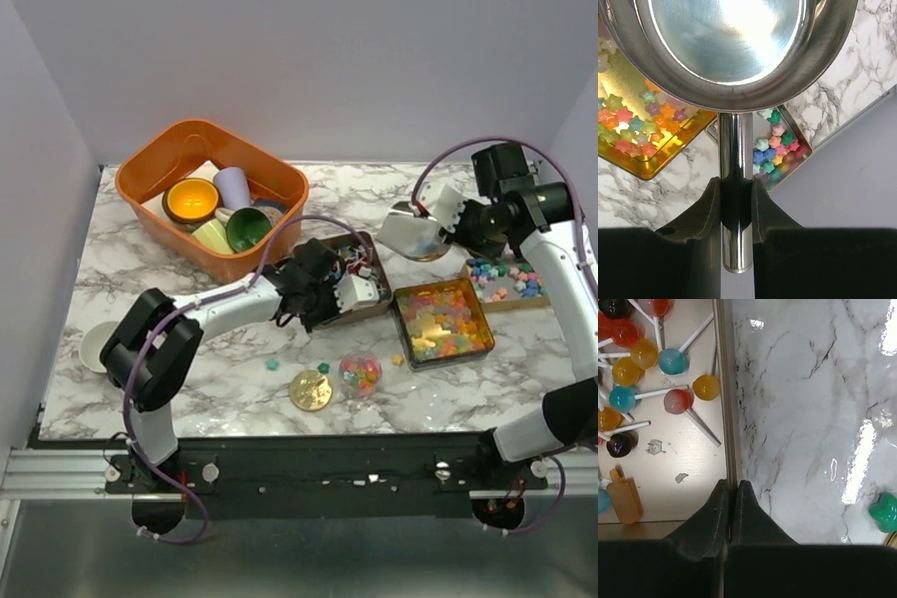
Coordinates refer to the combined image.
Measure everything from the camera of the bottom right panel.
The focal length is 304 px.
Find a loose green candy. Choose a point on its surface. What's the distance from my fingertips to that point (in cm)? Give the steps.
Where the fingertips would meet: pixel (737, 487), depth ~ 14.9 cm
Loose green candy: pixel (889, 512), depth ~ 17.3 cm
Ahead = object depth - fingertip depth = 17.3 - 14.9 = 2.4 cm
Right of the fingertips ~ 8.6 cm
Down from the fingertips ~ 1.8 cm
Total distance = sqrt(ahead**2 + right**2 + down**2) = sqrt(2.4**2 + 8.6**2 + 1.8**2) = 9.1 cm
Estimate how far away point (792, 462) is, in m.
0.183
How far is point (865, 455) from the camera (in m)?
0.177
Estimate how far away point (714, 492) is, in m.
0.121
